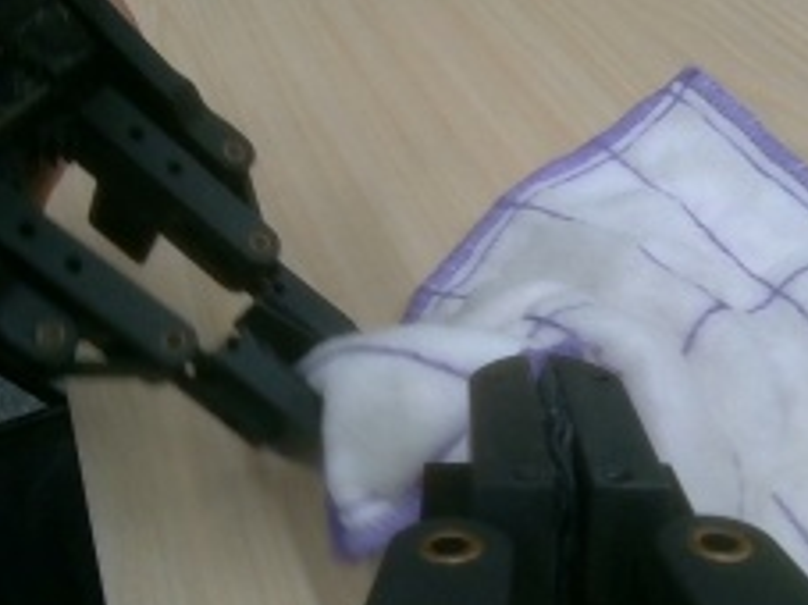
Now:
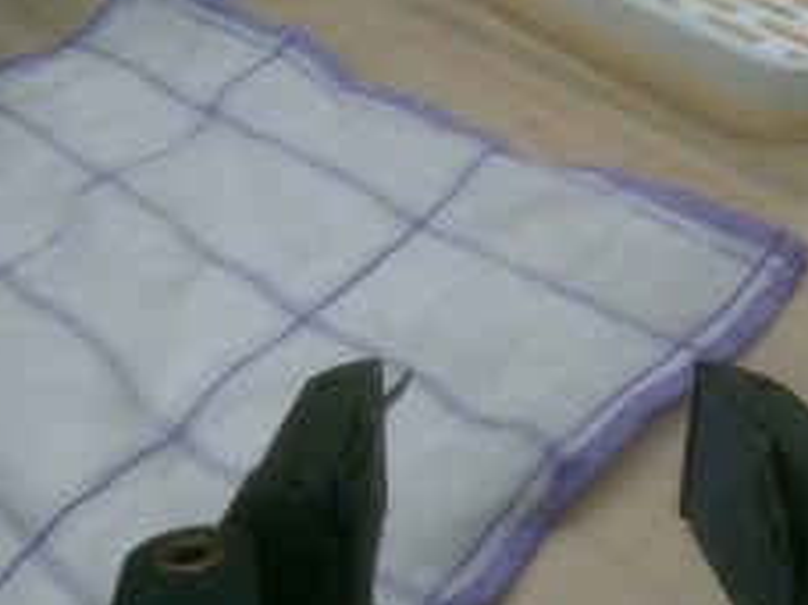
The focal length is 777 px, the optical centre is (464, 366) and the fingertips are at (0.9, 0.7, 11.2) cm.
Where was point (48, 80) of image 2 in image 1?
[594, 191]
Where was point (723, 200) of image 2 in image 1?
out of view
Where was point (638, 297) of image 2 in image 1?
out of view
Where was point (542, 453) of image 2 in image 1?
out of view
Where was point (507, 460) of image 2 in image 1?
out of view
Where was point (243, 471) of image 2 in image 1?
out of view
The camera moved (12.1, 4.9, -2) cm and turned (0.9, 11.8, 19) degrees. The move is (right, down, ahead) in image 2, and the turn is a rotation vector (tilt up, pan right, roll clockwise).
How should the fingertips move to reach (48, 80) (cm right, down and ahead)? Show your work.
In image 1: (594, 191)
Lens distortion: small
Corrected for the turn = (594, 191) rotated by (-0.9, -11.8, -19) degrees = (374, 198)
Disparity in x = 374 − 48 = 326 px
Pixels from centre = 374 − 464 = -90 px
Depth = (focal length × move right − pixels from centre × move ahead) ÷ disparity = (777 × 12.1 − (-90) × (-2)) ÷ 326 = (9401.7 − 180) ÷ 326 = 9221.7 ÷ 326 = 28.3 cm
Right of the camera ≈ -15.3 cm
Down from the camera ≈ -10.5 cm
Offset = (right, down, depth) − fingertips = (-15.3, -10.5, 28.3) − (0.9, 0.7, 11.2) = (-16.2, -11.2, 17.1) cm
Between the fingers? no
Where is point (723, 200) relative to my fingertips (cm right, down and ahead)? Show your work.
In image 1: out of view, so can't triangulate
Depth by eye ≈ 22.3 cm
Right of the camera = (x − centre x) × depth ÷ focal length = (723 − 464) × 22.3 ÷ 777 = 7.4 cm
Down from the camera = (y − centre y) × depth ÷ focal length = (200 − 366) × 22.3 ÷ 777 = -4.8 cm
Offset = (right, down, depth) − fingertips = (7.4, -4.8, 22.3) − (0.9, 0.7, 11.2) = (6.5, -5.5, 11.1) cm
Between the fingers? no
